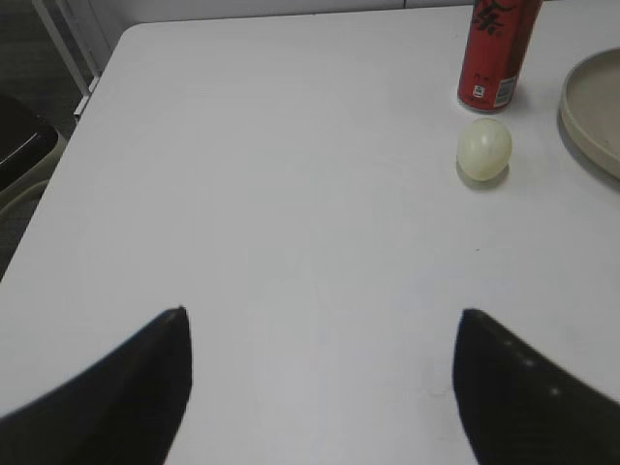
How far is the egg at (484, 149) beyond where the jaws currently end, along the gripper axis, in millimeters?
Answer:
Something like 291 millimeters.
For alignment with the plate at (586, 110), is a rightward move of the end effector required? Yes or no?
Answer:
Yes
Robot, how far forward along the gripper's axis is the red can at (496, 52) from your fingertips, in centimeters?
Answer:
35.8 centimeters along the approach axis.
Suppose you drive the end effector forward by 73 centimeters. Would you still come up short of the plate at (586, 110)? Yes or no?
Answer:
No
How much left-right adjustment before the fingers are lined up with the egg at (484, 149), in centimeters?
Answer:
Approximately 14.1 centimeters to the right.
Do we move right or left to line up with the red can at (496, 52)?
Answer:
Right for the red can at (496, 52).
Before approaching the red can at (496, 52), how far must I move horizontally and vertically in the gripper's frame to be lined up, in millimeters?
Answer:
It's 163 millimeters to the right and 55 millimeters up.
